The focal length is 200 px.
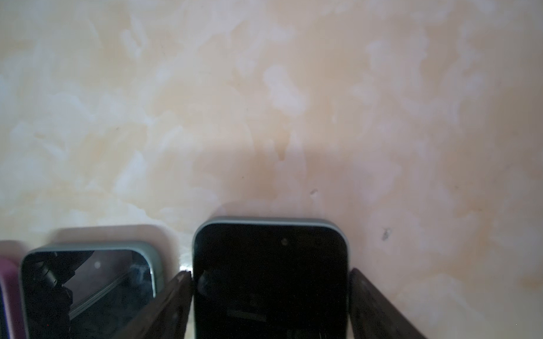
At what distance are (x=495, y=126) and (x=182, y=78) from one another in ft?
0.473

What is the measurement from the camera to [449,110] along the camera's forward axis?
9.0cm

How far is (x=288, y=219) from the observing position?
3.72 inches

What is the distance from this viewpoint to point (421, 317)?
96 millimetres

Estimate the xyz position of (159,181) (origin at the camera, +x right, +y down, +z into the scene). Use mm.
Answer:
(-56, 6, 98)

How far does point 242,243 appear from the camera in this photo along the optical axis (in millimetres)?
90

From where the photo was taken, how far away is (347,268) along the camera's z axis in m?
0.091

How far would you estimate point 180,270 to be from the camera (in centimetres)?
10.0

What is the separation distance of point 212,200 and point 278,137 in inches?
1.72

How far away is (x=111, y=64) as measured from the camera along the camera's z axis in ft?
0.314

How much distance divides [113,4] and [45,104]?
0.194 feet

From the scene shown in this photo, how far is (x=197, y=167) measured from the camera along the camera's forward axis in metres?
0.097

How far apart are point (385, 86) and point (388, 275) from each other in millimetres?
83

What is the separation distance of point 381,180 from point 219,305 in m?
0.093

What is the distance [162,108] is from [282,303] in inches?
4.09

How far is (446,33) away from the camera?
0.089 m

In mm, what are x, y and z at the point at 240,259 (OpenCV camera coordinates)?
(-14, 38, 90)

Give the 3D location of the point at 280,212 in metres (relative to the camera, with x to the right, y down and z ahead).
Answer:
(0.004, 0.019, 0.096)
